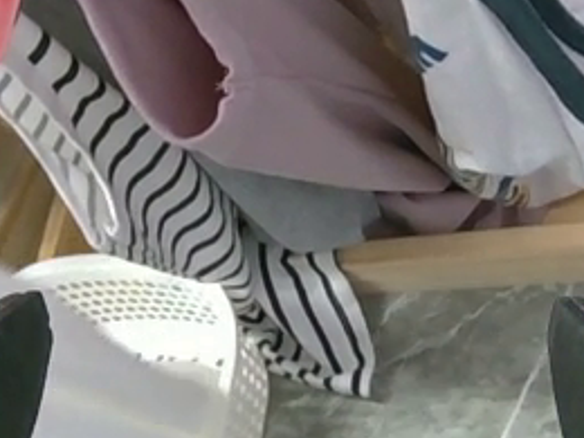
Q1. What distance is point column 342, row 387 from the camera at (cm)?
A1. 55.7

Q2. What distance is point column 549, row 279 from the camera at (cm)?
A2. 53.4

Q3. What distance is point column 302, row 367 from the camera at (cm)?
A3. 57.1

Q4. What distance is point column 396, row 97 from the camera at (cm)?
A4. 47.1

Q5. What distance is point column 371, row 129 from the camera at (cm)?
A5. 45.8

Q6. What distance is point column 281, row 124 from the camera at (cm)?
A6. 40.1

